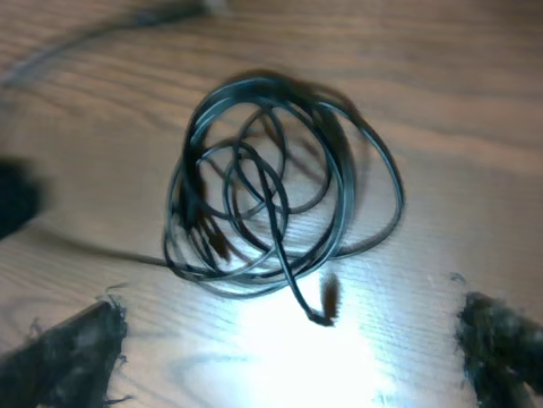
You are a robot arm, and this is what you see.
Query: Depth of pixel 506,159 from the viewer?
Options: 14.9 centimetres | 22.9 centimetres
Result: 22.9 centimetres
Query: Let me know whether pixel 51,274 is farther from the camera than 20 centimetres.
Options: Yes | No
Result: Yes
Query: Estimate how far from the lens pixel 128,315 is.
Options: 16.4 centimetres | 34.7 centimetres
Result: 34.7 centimetres
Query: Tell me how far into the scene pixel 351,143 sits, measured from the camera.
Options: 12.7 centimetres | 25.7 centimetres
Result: 25.7 centimetres
